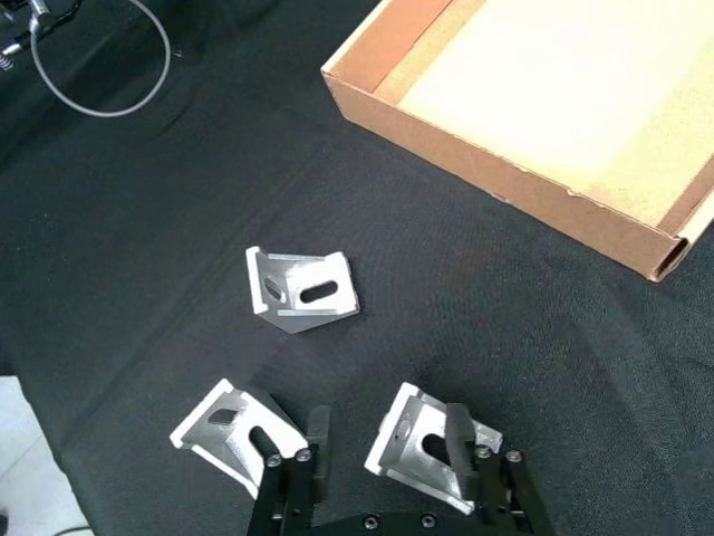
> What depth would a depth sensor at the camera report for the point at 602,30?
0.250 m.
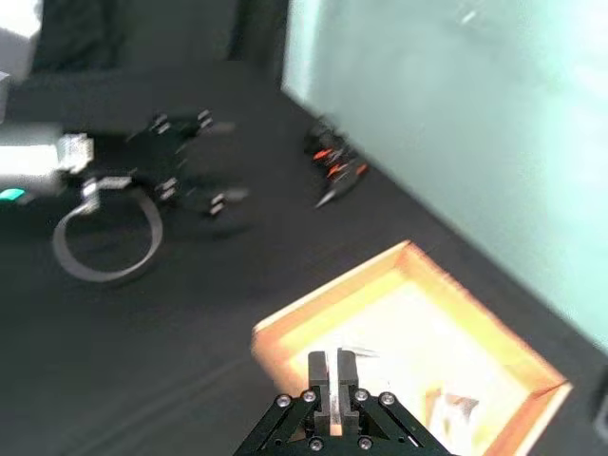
> What depth would a depth sensor at the camera report for the point at 484,215?
0.772 m.
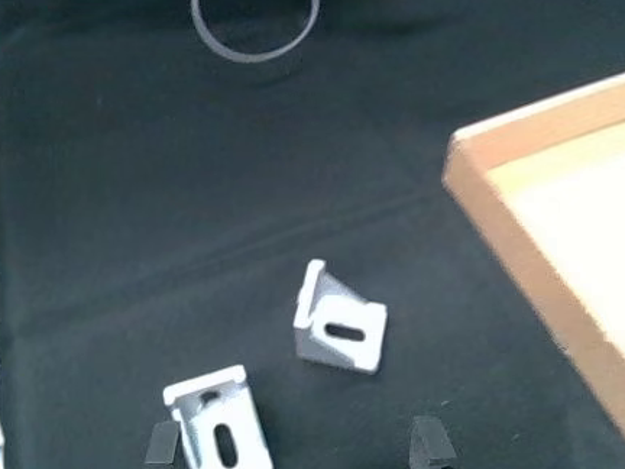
> What depth would a depth sensor at the camera report for the point at 112,42?
0.428 m.
